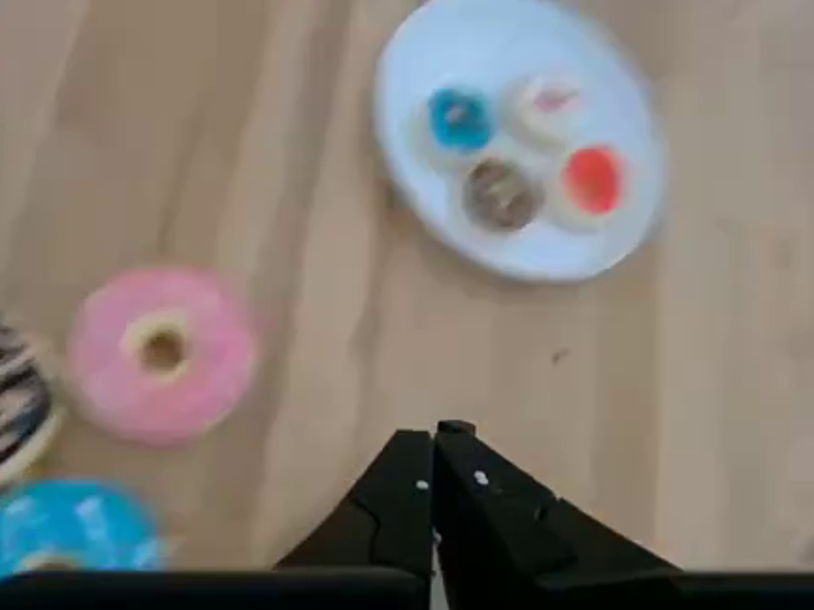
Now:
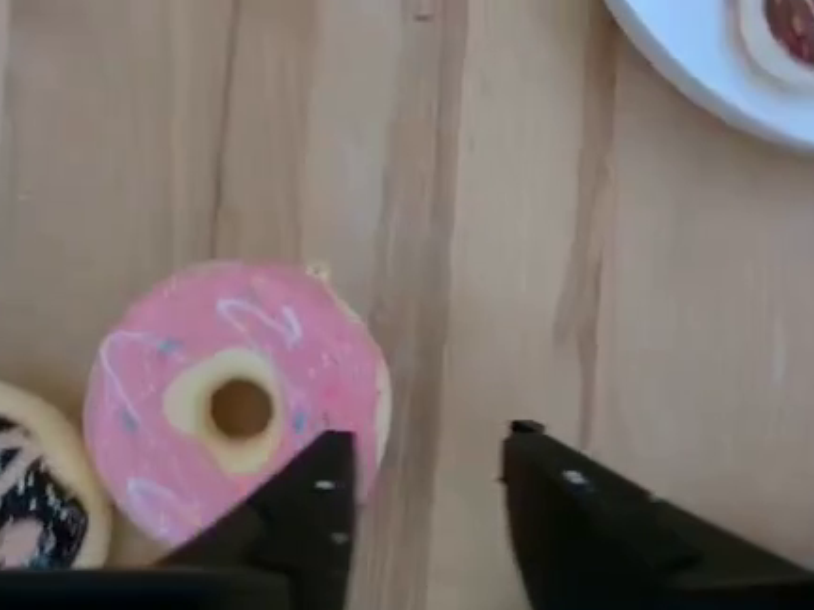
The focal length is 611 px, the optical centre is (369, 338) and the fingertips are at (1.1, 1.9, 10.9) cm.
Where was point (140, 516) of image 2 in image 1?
[95, 399]
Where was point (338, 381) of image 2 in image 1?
[229, 337]
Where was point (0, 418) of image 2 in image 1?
[11, 329]
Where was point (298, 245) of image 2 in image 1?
[211, 271]
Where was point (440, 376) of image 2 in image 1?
[287, 352]
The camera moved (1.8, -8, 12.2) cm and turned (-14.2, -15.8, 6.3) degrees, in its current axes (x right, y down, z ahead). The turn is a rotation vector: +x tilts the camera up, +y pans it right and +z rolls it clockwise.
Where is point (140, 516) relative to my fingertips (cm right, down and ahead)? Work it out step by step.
Same point in image 1: (95, 399)
Lens distortion: small
Corrected for the turn = (95, 399) rotated by (14.2, 15.8, -6.3) degrees = (279, 266)
Parallax in y = 266 - 516 = -250 px
Pixels from centre = 266 - 338 = -72 px
Depth = (focal length * move down - pixels from centre * move ahead) / parallax = (611 * (-8) - (-72) * 12.2) / (-250) = (-4888 - (-878.4)) / (-250) = -4009.6 / (-250) = 16.0 cm
Right of the camera = (x - centre x) * depth / focal length = (140 - 369) * 16.0 / 611 = -6.0 cm
Down from the camera = (y - centre y) * depth / focal length = (516 - 338) * 16.0 / 611 = 4.7 cm
Offset = (right, down, depth) - fingertips = (-6.0, 4.7, 16.0) - (1.1, 1.9, 10.9) = (-7.1, 2.8, 5.1) cm
Between the fingers? no
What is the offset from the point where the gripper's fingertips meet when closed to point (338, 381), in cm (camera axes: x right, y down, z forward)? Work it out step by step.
Same point in image 1: (229, 337)
Lens distortion: small
Corrected for the turn = (229, 337) rotated by (14.2, 15.8, -6.3) degrees = (391, 190)
Parallax in y = 190 - 381 = -191 px
Pixels from centre = 190 - 338 = -148 px
Depth = (focal length * move down - pixels from centre * move ahead) / parallax = (611 * (-8) - (-148) * 12.2) / (-191) = (-4888 - (-1805.6)) / (-191) = -3082.4 / (-191) = 16.1 cm
Right of the camera = (x - centre x) * depth / focal length = (338 - 369) * 16.1 / 611 = -0.8 cm
Down from the camera = (y - centre y) * depth / focal length = (381 - 338) * 16.1 / 611 = 1.1 cm
Offset = (right, down, depth) - fingertips = (-0.8, 1.1, 16.1) - (1.1, 1.9, 10.9) = (-1.9, -0.8, 5.2) cm
Between the fingers? no
